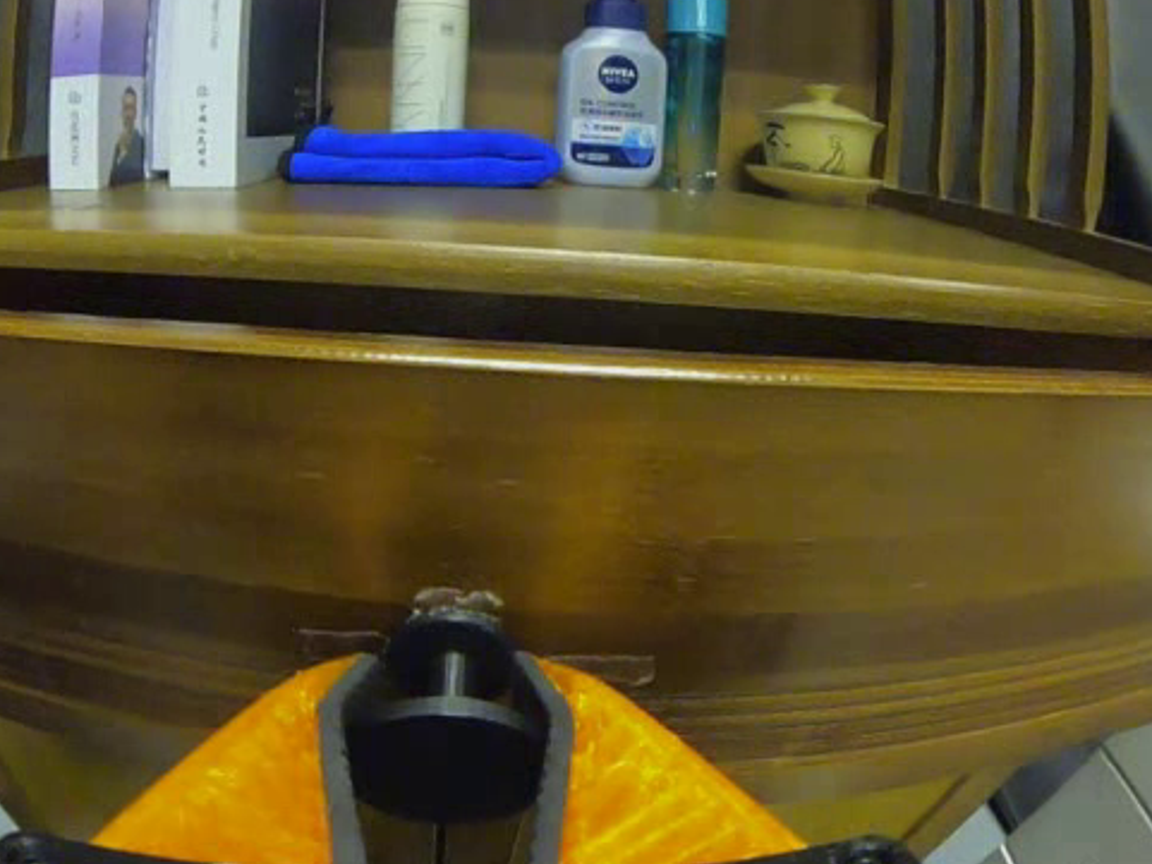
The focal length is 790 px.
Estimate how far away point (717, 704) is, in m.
0.155
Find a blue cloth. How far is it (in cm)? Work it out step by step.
Pixel: (422, 156)
Opposite edges: (289, 153), (559, 161)
Span in pixels = √((559 - 289)² + (161 - 153)²) = 270 px
Real span ≈ 13.4 cm
Distance from the camera = focal length × real span / span in pixels = 790 × 13.4 / 270 = 39.2 cm
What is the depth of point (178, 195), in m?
0.315
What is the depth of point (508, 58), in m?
0.499
